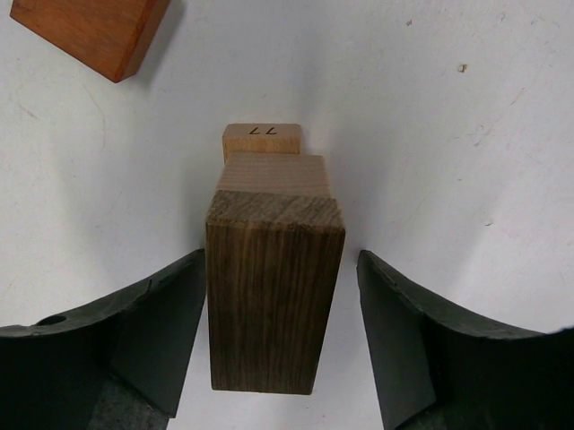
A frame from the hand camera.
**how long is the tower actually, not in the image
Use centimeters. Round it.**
8 centimeters

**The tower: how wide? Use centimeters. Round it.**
3 centimeters

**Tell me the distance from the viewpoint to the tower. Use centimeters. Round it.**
8 centimeters

